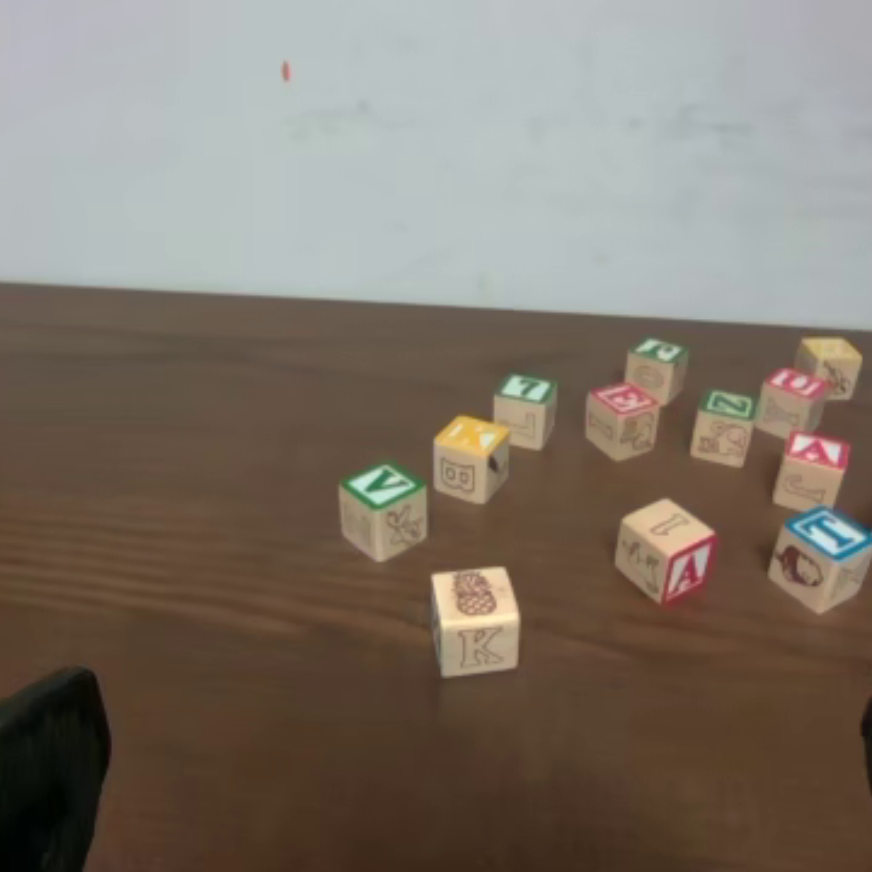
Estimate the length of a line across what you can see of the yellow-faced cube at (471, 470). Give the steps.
Real size ≈ 4.3 cm
Edge pixels: (471, 417), (471, 500)
Apparent size = 500 − 417 = 83 px
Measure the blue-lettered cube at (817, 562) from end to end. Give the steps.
Real size ≈ 4.2 cm
Edge pixels: (797, 598), (845, 517)
Apparent size = √((845 − 797)² + (598 − 517)²) = 94 px
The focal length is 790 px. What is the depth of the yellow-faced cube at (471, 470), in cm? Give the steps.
Depth = focal length × real size / apparent size = 790 × 4.3 / 83 = 40.9 cm
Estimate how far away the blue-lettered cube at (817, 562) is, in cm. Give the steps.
Depth = focal length × real size / apparent size = 790 × 4.2 / 94 = 35.3 cm
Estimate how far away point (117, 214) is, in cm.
61.6
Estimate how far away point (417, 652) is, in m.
0.32
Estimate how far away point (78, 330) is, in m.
0.57
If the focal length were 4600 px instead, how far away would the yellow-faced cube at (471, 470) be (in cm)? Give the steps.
Depth = focal length × real size / apparent size = 4600 × 4.3 / 83 = 238.3 cm
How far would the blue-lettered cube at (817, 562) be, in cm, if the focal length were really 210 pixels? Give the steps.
Depth = focal length × real size / apparent size = 210 × 4.2 / 94 = 9.4 cm
